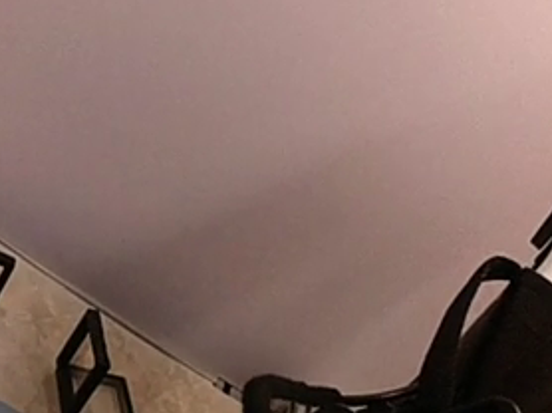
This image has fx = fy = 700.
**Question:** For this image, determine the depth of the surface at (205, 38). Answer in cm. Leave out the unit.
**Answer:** 70.2

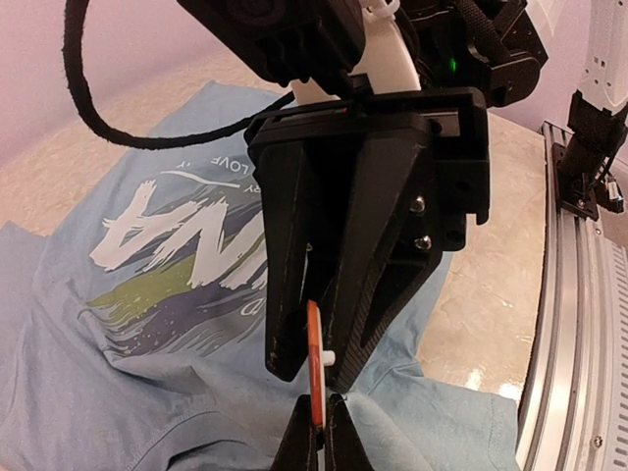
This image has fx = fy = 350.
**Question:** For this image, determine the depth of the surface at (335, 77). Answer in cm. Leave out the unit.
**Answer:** 9.8

